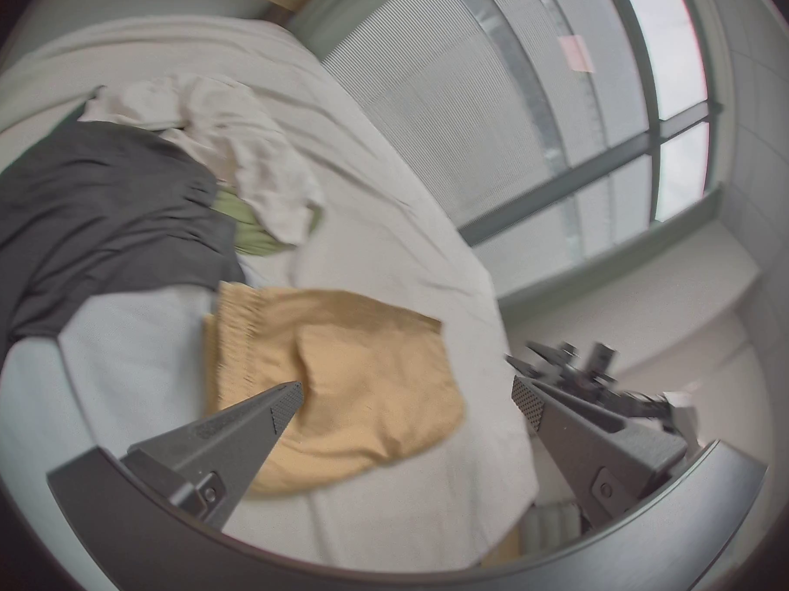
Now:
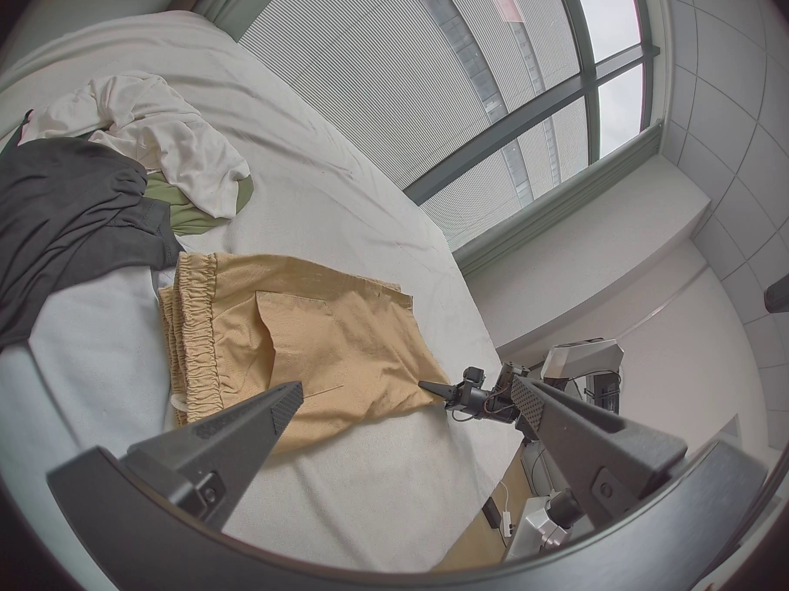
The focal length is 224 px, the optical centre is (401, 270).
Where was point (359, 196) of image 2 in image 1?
[417, 234]
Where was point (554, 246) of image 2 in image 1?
[600, 307]
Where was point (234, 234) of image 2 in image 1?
[297, 263]
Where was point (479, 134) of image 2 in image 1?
[540, 183]
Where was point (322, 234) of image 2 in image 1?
[379, 271]
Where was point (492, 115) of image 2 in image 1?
[553, 163]
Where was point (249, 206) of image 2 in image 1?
[316, 235]
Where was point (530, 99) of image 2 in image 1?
[594, 152]
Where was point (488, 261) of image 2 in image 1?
[531, 315]
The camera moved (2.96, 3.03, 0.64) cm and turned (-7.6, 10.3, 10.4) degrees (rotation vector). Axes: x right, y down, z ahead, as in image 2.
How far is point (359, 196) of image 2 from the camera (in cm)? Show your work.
Same point in image 1: (417, 234)
Lens distortion: small
Without the rotation = (417, 234) rotated by (7.6, -10.3, -10.4) degrees = (367, 204)
Shift in x = 367 - 359 = 8 px, too small to triangulate
Depth by eye ≈ 69.6 cm
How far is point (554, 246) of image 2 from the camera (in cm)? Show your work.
Same point in image 1: (600, 307)
Lens distortion: too large to triangulate
Depth by eye ≈ 184.2 cm
